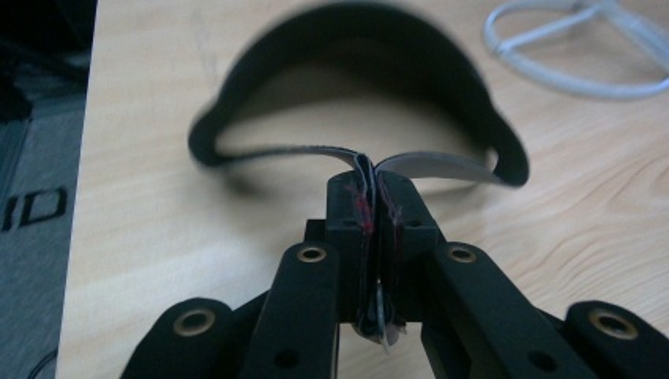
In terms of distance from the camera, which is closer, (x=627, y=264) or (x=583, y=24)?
(x=627, y=264)

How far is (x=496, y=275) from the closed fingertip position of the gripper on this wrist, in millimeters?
52

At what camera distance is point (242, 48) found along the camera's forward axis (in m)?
0.258

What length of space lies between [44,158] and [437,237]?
1252 millimetres

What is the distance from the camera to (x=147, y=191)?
6.81 inches

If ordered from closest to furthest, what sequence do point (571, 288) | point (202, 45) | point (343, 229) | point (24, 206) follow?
1. point (343, 229)
2. point (571, 288)
3. point (202, 45)
4. point (24, 206)

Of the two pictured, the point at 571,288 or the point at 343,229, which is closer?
the point at 343,229

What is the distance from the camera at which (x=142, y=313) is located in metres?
0.136

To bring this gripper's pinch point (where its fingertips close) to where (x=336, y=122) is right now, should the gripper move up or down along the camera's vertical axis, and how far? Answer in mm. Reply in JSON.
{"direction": "up", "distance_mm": 48}

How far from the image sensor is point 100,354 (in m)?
0.126

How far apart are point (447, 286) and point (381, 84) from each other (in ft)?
0.609

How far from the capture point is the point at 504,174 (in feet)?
0.601

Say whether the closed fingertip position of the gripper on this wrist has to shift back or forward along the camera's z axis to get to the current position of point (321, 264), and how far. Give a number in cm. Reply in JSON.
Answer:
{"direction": "back", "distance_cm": 4.2}

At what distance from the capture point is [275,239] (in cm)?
15.8

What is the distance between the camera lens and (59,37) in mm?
1243

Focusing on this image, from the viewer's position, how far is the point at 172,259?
0.150 m

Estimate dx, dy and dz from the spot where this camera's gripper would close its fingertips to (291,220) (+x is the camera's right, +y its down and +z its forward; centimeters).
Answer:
(-3.0, 0.7, 5.1)

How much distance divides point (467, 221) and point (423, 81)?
0.351 ft

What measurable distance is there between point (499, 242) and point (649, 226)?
0.075 m

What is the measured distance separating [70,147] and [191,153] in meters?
1.091

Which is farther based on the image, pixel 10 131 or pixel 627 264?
pixel 10 131

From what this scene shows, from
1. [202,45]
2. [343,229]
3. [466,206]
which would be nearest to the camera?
[343,229]

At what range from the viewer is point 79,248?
152 millimetres

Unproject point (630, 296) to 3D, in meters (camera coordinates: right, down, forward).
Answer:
(0.124, 0.045, 0.143)

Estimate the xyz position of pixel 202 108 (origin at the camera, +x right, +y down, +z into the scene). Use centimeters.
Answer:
(-8.3, -5.1, 21.5)

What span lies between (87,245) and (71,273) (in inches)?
0.55

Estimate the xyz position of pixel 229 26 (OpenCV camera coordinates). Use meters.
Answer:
(-0.086, -0.135, 0.280)
